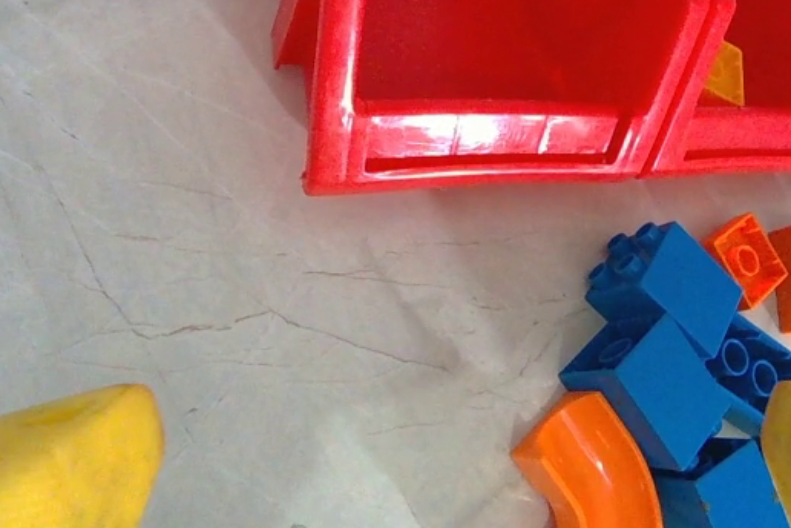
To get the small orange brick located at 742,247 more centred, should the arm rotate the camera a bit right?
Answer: Yes.
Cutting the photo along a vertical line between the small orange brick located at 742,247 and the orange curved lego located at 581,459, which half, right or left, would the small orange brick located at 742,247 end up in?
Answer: Right.
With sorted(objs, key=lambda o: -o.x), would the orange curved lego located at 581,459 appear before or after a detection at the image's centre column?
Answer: Before.
